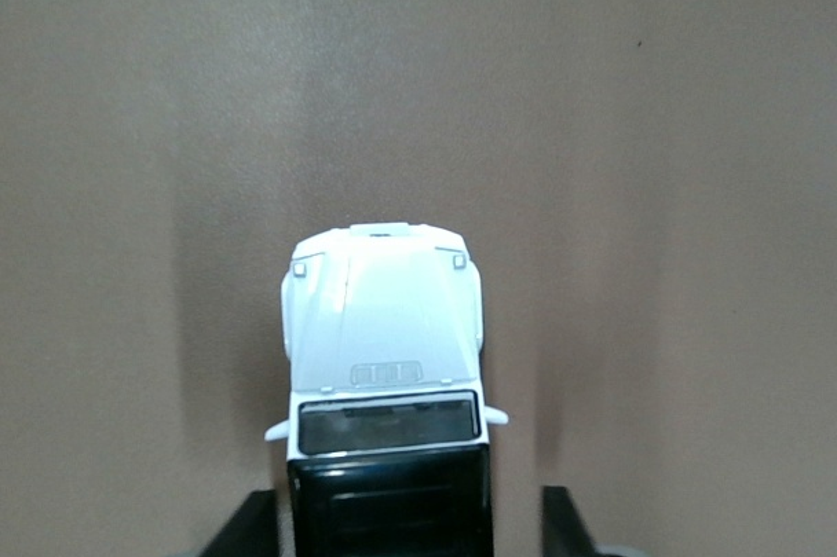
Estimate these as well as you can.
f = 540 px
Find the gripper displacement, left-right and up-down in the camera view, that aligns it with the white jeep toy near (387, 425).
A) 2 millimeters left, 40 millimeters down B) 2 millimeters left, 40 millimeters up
B
